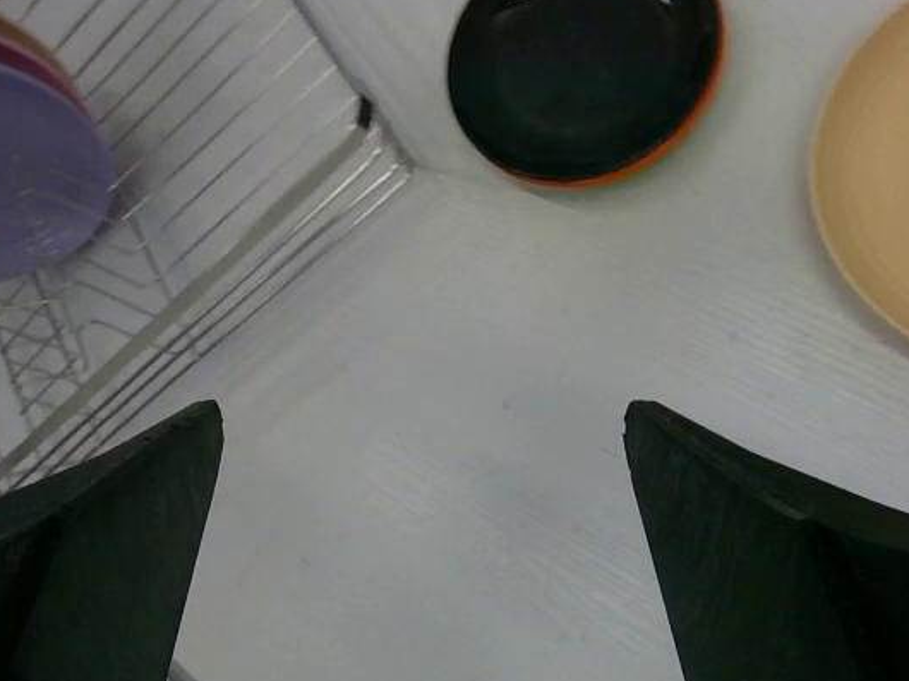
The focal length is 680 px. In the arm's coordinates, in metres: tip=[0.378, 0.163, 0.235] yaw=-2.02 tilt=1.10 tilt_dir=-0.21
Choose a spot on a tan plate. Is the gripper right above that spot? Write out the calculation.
Tan plate: pixel (890, 144)
Spot straight below the gripper: (610, 438)
Error right in the image ≈ 0.144 m
Error up in the image ≈ 0.136 m
Image right, in the arm's axes = (cos(yaw), sin(yaw)) = (cos(-2.02), sin(-2.02)) = (-0.434, -0.901)
Image up, in the arm's axes = (-sin(yaw), cos(yaw)) = (0.901, -0.434)
Move = error right · image right + error up · image up = 0.144 · (-0.434, -0.901) + 0.136 · (0.901, -0.434) = (0.060, -0.189) m
Goal = tip + move = (0.378, 0.163) + (0.060, -0.189) = (0.438, -0.026) m
Length of the move = √(0.060² + (-0.189)²) = 0.198 m
Lined up (within 0.02 m)? 0.198 ≥ 0.02, so no
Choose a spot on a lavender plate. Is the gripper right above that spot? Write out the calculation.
Lavender plate: pixel (14, 162)
Spot straight below the gripper: (610, 438)
Error right in the image ≈ -0.372 m
Error up in the image ≈ 0.191 m
Image right, in the arm's axes = (cos(yaw), sin(yaw)) = (cos(-2.02), sin(-2.02)) = (-0.434, -0.901)
Image up, in the arm's axes = (-sin(yaw), cos(yaw)) = (0.901, -0.434)
Move = error right · image right + error up · image up = -0.372 · (-0.434, -0.901) + 0.191 · (0.901, -0.434) = (0.334, 0.252) m
Goal = tip + move = (0.378, 0.163) + (0.334, 0.252) = (0.712, 0.415) m
Length of the move = √(0.334² + 0.252²) = 0.418 m
Lined up (within 0.02 m)? 0.418 ≥ 0.02, so no
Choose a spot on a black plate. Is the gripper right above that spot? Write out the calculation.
Black plate: pixel (585, 47)
Spot straight below the gripper: (610, 438)
Error right in the image ≈ 0.005 m (as if seen from straight overhead; perspective puts the point's pixel left of the landing spot)
Error up in the image ≈ 0.217 m
Image right, in the arm's axes = (cos(yaw), sin(yaw)) = (cos(-2.02), sin(-2.02)) = (-0.434, -0.901)
Image up, in the arm's axes = (-sin(yaw), cos(yaw)) = (0.901, -0.434)
Move = error right · image right + error up · image up = 0.005 · (-0.434, -0.901) + 0.217 · (0.901, -0.434) = (0.193, -0.099) m
Goal = tip + move = (0.378, 0.163) + (0.193, -0.099) = (0.571, 0.064) m
Length of the move = √(0.193² + (-0.099)²) = 0.217 m
Lined up (within 0.02 m)? 0.217 ≥ 0.02, so no
